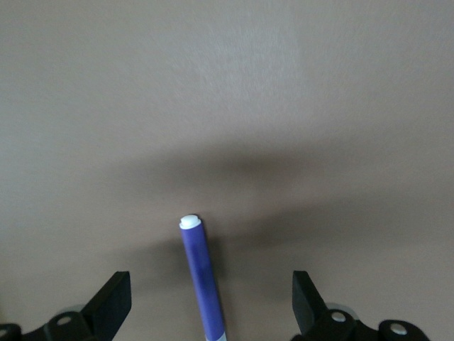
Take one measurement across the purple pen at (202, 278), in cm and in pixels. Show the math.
Physical size ≈ 1.5 cm
Edges: (193, 281), (214, 276)
Size in the image = √((214 - 193)² + (281 - 276)²) = 22 px
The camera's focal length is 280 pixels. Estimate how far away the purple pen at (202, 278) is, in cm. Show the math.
Distance from the camera = focal length · physical size / size in the image = 280 · 1.5 / 22 = 19.1 cm
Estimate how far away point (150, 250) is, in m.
0.203
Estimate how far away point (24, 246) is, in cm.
20.6
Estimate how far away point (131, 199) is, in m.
0.195
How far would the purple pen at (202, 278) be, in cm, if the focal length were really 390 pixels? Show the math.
Distance from the camera = focal length · physical size / size in the image = 390 · 1.5 / 22 = 26.6 cm
